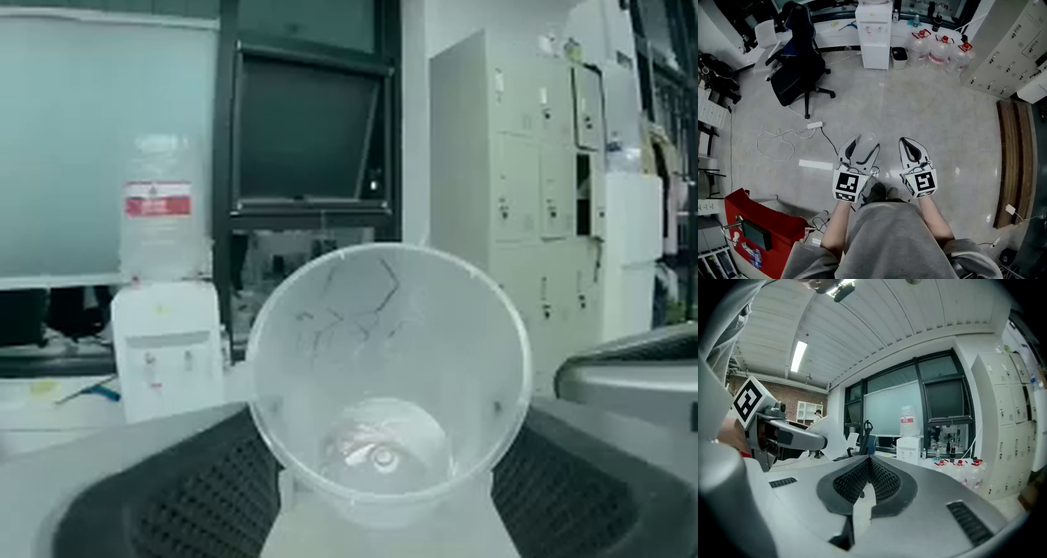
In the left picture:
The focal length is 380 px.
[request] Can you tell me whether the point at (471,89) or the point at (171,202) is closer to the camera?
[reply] the point at (171,202)
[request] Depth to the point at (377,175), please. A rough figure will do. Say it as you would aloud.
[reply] seven feet
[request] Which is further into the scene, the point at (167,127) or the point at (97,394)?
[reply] the point at (167,127)
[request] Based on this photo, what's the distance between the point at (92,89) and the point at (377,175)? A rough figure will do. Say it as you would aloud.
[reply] five feet
